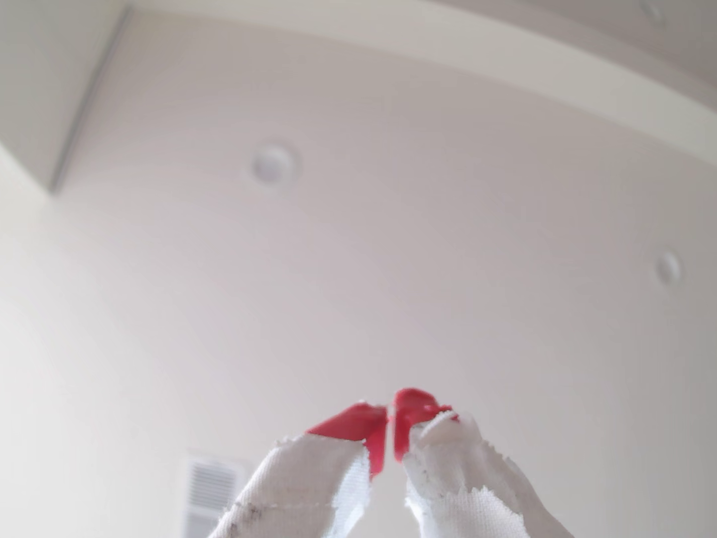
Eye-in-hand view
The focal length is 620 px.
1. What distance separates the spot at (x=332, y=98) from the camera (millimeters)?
1182 millimeters, roughly.
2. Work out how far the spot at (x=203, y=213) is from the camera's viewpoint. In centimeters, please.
I'd say 112.4 centimeters.
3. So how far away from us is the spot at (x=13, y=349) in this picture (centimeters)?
Around 105.1 centimeters.
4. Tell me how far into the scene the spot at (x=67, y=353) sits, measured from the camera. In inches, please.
41.8 inches.
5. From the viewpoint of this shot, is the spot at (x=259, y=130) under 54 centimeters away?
no
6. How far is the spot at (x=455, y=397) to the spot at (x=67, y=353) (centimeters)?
Approximately 74.7 centimeters.
